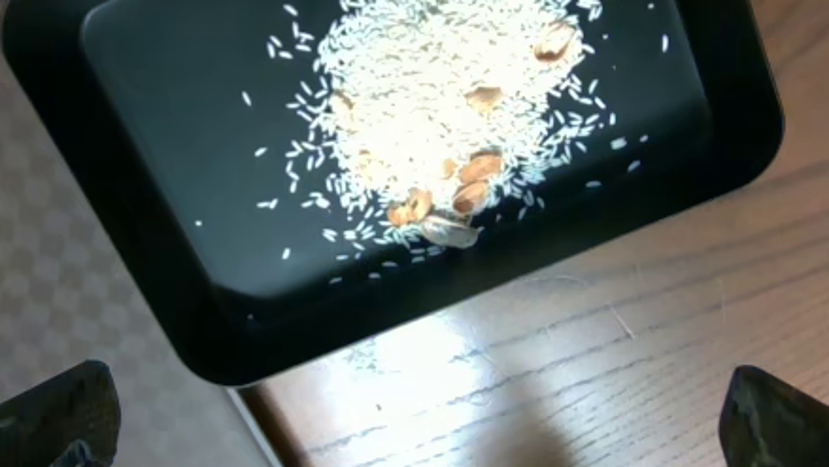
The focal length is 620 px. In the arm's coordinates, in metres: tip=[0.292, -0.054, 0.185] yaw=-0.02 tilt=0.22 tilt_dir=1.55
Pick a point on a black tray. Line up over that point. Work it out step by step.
Black tray: at (138, 25)
Spot straight below the gripper: (413, 185)
Error right in the image ≈ -0.122 m
Error up in the image ≈ 0.071 m
Image right, in the arm's axes = (cos(yaw), sin(yaw)) = (cos(-0.02), sin(-0.02)) = (1.000, -0.020)
Image up, in the arm's axes = (-sin(yaw), cos(yaw)) = (0.020, 1.000)
Move = error right · image right + error up · image up = -0.122 · (1.000, -0.020) + 0.071 · (0.020, 1.000) = (-0.121, 0.073) m
Target = tip + move = (0.292, -0.054) + (-0.121, 0.073) = (0.171, 0.019) m
Length of the move = √((-0.121)² + 0.073²) = 0.141 m
Lined up to begin with (within 0.02 m)? 0.141 ≥ 0.02, so no
